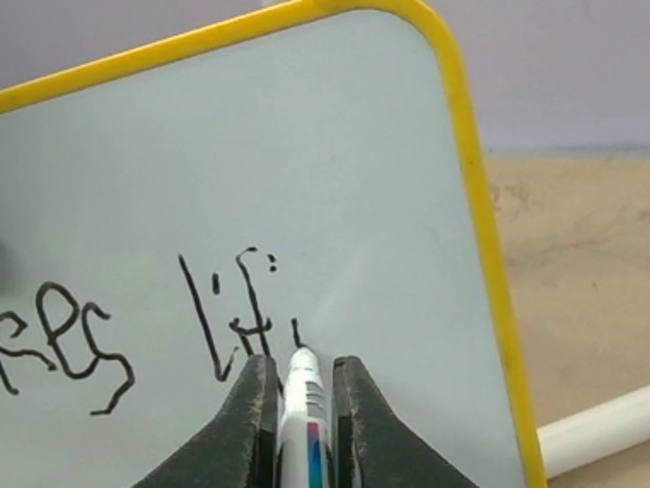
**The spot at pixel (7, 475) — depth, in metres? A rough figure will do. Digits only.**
0.25

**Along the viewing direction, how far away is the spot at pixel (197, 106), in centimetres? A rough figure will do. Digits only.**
21

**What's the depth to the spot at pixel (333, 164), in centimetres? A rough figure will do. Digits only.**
20

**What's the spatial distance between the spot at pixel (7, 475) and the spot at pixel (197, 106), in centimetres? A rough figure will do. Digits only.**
15

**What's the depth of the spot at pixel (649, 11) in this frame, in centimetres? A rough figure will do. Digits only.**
54

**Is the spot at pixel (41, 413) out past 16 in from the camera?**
no

